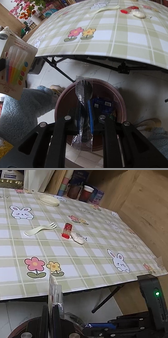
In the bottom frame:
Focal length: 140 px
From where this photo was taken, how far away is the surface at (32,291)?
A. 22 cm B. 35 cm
A
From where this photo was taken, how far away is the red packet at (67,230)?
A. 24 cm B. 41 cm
B
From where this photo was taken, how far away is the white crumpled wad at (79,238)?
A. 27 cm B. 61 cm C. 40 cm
C
